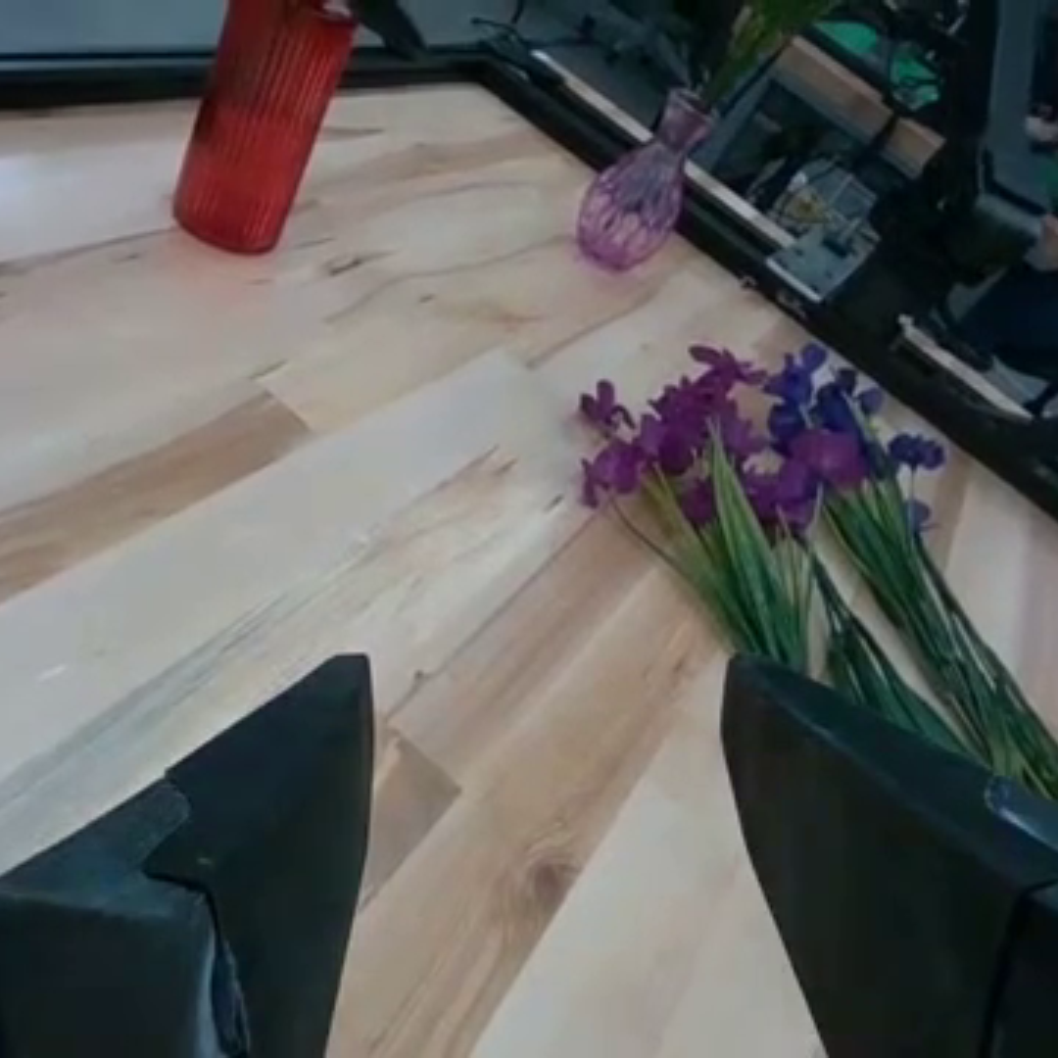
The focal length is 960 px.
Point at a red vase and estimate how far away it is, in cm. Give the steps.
Pixel: (248, 130)
Opposite edges: (200, 103), (316, 137)
Apparent size = √((316 - 200)² + (137 - 103)²) = 121 px
Physical size ≈ 5.0 cm
Distance from the camera = focal length × physical size / apparent size = 960 × 5.0 / 121 = 39.7 cm
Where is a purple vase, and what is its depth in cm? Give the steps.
Pixel: (633, 201)
Opposite edges: (589, 257), (710, 117)
Apparent size = √((710 - 589)² + (257 - 117)²) = 185 px
Physical size ≈ 10.9 cm
Distance from the camera = focal length × physical size / apparent size = 960 × 10.9 / 185 = 56.6 cm
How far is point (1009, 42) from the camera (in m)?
0.642
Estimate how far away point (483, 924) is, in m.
0.267
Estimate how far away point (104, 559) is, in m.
0.293
